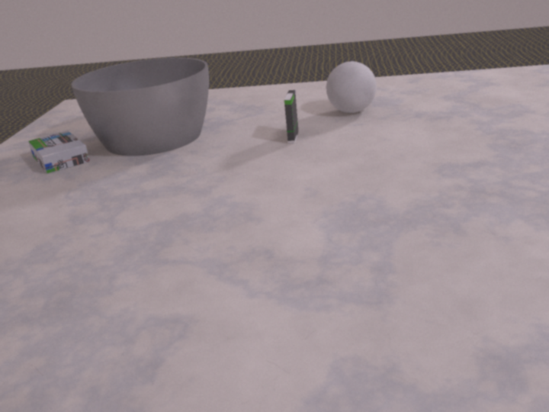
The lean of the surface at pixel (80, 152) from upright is 0 degrees.
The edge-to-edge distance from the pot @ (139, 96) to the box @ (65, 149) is 0.8 in.
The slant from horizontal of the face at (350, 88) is 76 degrees.
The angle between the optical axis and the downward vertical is 64 degrees.
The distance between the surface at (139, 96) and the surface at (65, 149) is 4.6 in.
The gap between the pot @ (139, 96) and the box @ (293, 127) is 4.0 in.
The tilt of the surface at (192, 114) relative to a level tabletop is 75 degrees.
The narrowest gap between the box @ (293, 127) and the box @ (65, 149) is 9.6 in.
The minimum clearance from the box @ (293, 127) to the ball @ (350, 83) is 2.6 in.
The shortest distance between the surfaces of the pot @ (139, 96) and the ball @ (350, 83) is 6.1 in.
